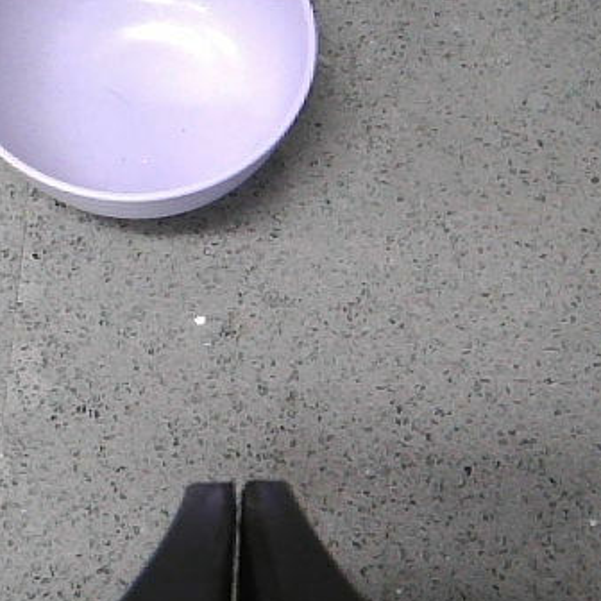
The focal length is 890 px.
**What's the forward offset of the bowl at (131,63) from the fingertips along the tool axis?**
287 millimetres

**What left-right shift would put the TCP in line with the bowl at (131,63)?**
42 millimetres to the left

